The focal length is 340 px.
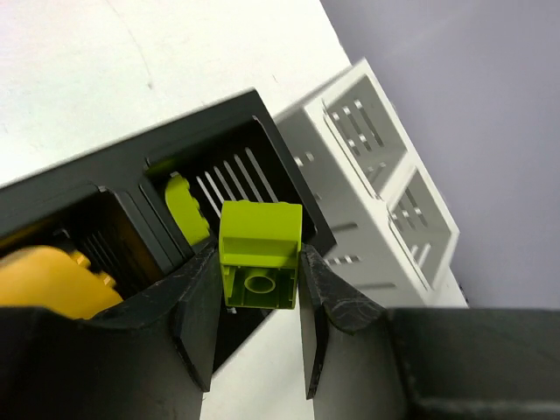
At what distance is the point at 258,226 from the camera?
0.434ft

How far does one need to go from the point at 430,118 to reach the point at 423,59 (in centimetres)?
8.9

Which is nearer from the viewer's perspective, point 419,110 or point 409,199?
point 409,199

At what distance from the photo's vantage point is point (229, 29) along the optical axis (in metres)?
0.370

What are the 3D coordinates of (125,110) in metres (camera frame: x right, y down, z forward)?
(-0.121, -0.084, 0.279)

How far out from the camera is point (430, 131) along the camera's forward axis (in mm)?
543

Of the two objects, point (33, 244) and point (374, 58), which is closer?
point (33, 244)

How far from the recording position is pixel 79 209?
135mm

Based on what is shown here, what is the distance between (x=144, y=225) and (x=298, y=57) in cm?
36.9

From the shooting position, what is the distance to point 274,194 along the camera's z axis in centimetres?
21.4

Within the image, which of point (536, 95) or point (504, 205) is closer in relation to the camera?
point (536, 95)

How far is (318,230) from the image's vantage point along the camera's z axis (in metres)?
0.206

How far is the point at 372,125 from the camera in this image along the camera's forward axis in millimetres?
300

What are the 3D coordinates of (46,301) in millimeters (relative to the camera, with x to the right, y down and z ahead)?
(-99, 38, 148)

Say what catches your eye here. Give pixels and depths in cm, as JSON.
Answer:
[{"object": "lime plastic brick", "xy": [260, 254], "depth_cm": 13.7}]

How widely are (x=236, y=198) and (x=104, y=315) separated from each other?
168 mm

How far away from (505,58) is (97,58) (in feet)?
1.587

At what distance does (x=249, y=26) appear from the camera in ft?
1.283
